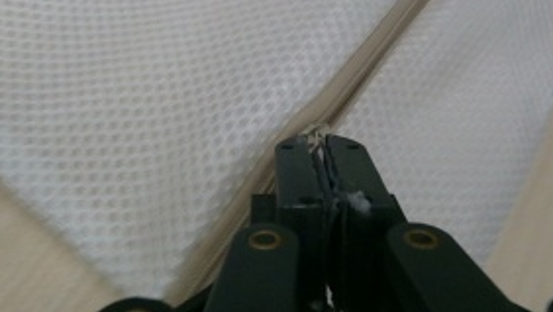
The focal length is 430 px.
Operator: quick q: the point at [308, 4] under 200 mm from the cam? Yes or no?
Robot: Yes.
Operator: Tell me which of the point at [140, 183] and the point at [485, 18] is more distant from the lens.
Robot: The point at [485, 18].
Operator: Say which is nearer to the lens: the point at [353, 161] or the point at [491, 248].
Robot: The point at [353, 161].
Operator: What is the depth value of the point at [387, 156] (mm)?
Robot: 148 mm.
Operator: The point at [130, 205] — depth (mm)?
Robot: 131 mm.
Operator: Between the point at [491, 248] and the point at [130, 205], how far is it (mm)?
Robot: 121 mm.
